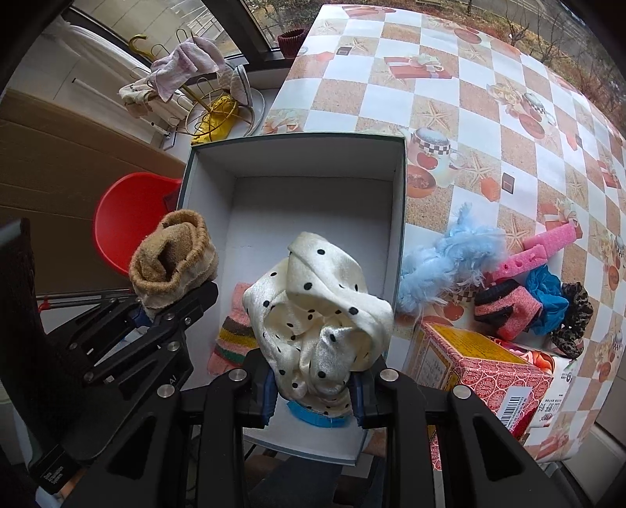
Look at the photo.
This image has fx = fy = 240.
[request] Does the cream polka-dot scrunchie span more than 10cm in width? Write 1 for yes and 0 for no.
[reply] 0
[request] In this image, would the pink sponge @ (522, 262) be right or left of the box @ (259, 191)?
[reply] Right
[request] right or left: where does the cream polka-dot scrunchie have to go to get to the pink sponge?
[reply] Right
